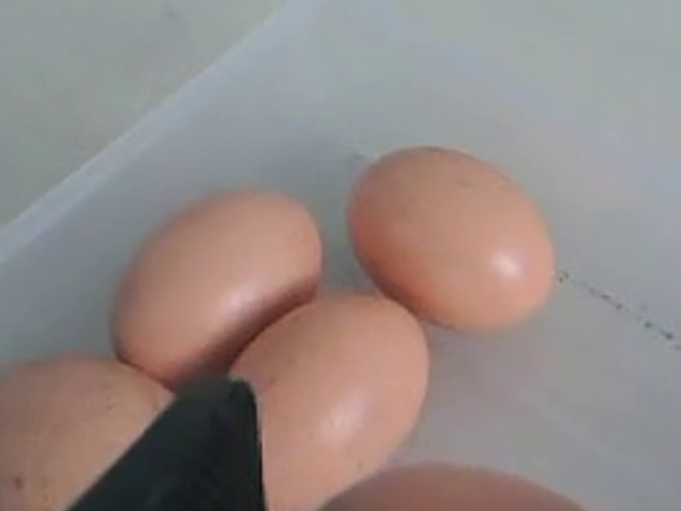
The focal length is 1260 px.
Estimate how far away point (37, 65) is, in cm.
41.9
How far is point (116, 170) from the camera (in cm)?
33.6
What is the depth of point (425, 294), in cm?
31.5
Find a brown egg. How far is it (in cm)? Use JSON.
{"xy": [448, 234], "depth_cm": 31.2}
